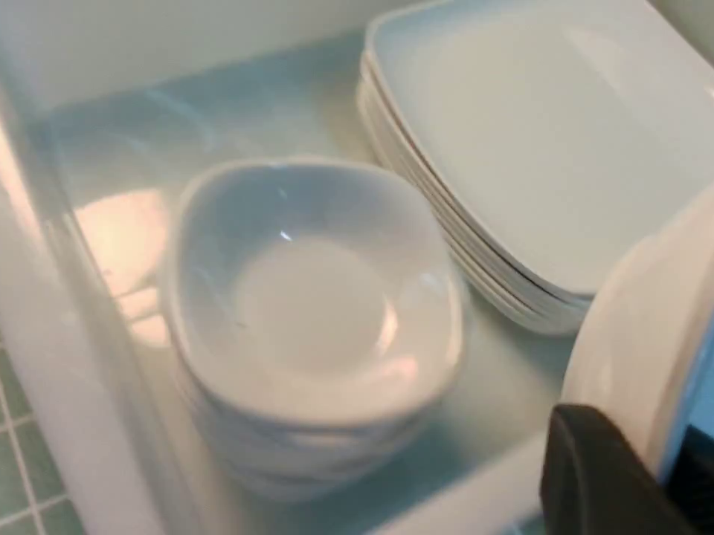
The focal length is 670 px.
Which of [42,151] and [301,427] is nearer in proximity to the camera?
[301,427]

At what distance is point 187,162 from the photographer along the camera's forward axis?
0.470m

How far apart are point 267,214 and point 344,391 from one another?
0.291 feet

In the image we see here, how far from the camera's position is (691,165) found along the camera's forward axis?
1.481 feet

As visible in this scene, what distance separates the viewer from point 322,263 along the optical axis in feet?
1.023

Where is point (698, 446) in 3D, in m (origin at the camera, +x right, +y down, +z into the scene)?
(0.048, 0.025, 0.094)

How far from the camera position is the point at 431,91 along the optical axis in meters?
0.442

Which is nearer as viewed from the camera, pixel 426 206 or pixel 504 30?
pixel 426 206

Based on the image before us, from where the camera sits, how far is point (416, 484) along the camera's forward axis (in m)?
0.382

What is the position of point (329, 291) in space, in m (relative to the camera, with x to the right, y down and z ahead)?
(-0.013, 0.011, 0.305)

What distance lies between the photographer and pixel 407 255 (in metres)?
0.313

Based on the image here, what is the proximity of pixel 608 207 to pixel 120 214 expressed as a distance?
31.1 centimetres

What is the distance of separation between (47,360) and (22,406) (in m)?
0.153

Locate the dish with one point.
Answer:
[703, 297]

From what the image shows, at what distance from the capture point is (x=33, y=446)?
36.2 cm

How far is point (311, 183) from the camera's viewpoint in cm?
31.4

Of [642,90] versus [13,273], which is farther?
[642,90]

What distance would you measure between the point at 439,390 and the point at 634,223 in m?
0.218
